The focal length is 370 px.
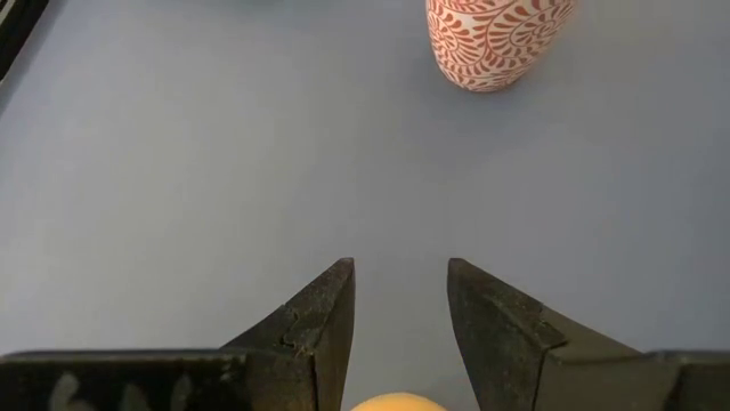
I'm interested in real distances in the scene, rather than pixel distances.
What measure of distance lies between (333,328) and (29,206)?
330 millimetres

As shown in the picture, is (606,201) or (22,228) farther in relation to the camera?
(22,228)

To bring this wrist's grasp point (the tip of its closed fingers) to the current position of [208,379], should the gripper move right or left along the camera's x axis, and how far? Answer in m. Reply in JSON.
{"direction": "left", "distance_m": 0.026}

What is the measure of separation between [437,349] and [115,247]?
23.6cm

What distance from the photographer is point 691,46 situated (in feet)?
0.79

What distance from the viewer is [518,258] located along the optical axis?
229 millimetres

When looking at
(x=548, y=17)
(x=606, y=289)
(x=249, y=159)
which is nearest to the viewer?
(x=548, y=17)

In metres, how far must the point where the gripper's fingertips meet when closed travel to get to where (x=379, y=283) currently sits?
0.13

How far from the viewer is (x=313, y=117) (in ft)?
0.87

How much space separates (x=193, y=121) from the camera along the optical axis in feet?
0.91

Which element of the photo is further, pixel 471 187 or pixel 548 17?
pixel 471 187

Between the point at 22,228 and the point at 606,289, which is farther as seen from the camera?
the point at 22,228

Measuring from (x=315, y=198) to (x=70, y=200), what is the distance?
0.19 meters

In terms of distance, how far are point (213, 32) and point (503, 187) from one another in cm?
25.1

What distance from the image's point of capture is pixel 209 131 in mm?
274

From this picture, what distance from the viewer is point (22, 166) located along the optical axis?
0.29 m

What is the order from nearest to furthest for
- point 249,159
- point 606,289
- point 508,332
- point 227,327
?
point 508,332 → point 606,289 → point 227,327 → point 249,159

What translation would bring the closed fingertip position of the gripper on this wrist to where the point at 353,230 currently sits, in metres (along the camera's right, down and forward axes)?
(-0.020, -0.005, 0.137)

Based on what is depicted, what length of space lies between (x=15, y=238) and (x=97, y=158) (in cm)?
8.5

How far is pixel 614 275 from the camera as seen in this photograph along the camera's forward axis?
0.22 metres

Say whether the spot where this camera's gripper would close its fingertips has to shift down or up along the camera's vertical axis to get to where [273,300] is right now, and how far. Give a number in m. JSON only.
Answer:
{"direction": "down", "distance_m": 0.041}

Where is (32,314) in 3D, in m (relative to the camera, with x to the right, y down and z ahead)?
(-0.241, 0.076, 0.262)

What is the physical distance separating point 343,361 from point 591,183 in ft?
0.70

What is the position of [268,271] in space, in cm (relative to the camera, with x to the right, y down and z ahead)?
(-6.7, 4.2, 24.8)

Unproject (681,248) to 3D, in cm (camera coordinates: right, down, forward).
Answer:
(18.7, 2.3, 21.9)

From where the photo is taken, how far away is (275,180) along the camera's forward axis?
260 millimetres

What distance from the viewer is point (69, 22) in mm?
312
